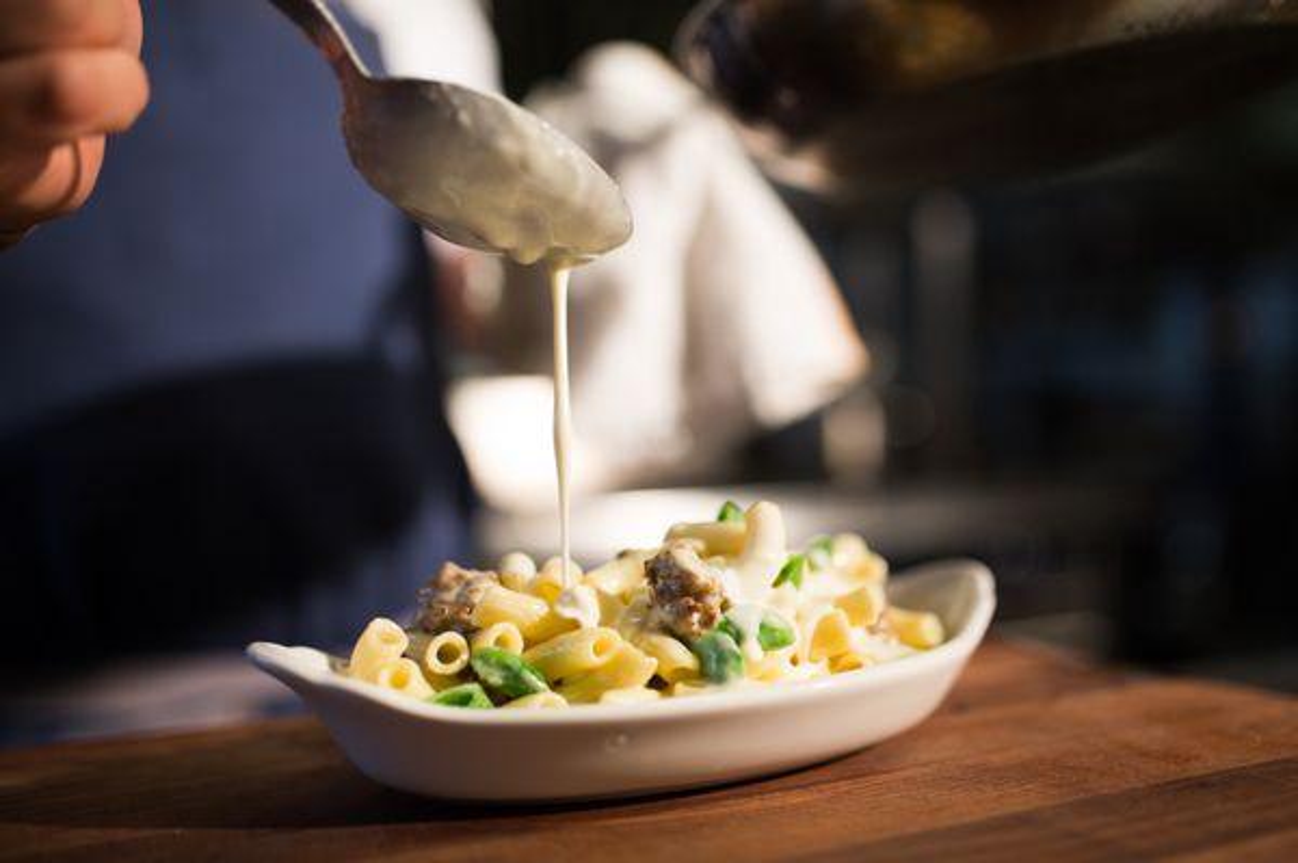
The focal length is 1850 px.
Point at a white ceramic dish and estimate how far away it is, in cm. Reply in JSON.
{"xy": [645, 729], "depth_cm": 51.4}
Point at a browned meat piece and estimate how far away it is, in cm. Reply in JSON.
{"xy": [684, 591], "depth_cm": 54.3}
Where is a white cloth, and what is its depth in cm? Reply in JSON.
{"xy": [673, 290], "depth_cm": 106.5}
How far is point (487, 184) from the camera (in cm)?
53.0
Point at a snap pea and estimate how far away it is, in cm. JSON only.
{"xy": [766, 630], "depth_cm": 55.0}
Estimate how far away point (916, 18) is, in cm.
58.3
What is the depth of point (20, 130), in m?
0.502
